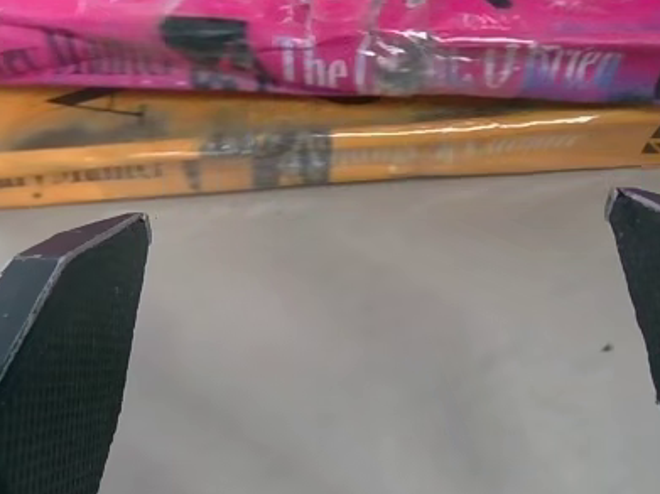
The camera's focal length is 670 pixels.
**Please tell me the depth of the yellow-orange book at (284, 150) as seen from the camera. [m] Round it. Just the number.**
0.16

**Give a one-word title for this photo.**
Books

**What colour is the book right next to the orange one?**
Pink

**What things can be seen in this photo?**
Two book spines, one pink and one orange, a pale grey surface, and two dark gripper fingers.

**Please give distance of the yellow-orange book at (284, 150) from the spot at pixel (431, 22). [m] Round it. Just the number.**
0.04

